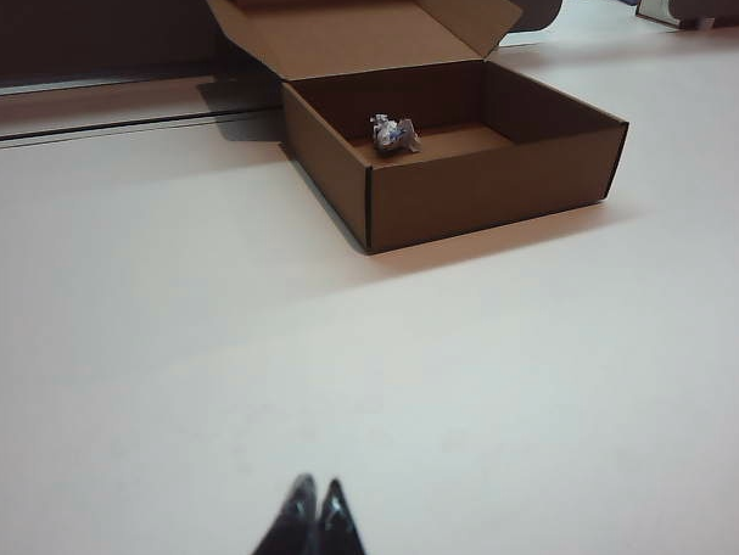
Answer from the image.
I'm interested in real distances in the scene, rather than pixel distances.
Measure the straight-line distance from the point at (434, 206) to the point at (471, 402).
5.7 inches

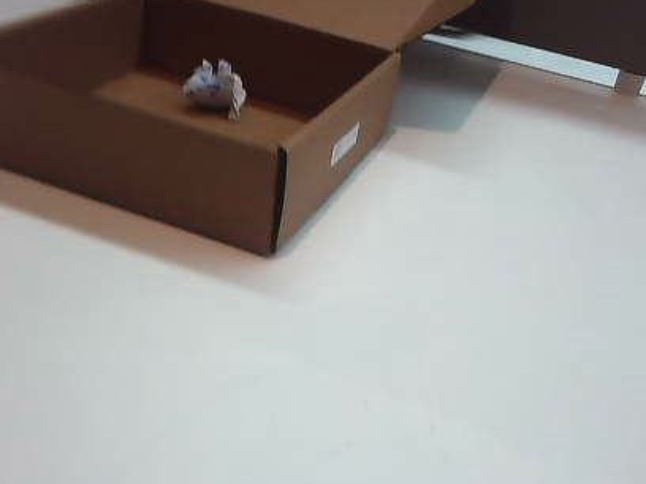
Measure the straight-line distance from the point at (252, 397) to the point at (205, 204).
4.8 inches

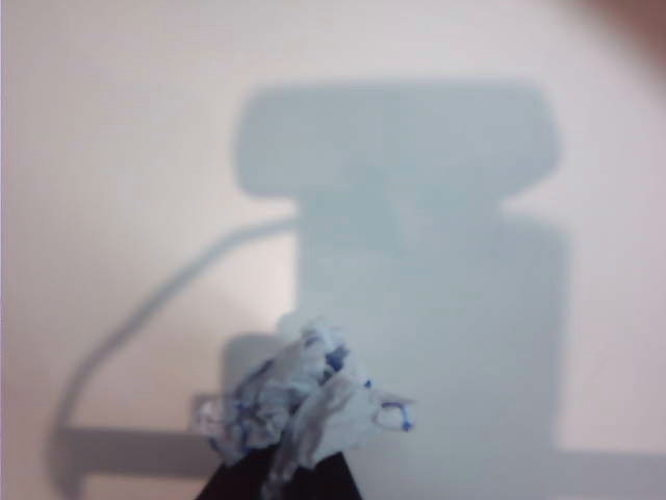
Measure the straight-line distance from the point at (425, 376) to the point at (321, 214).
2.1 inches

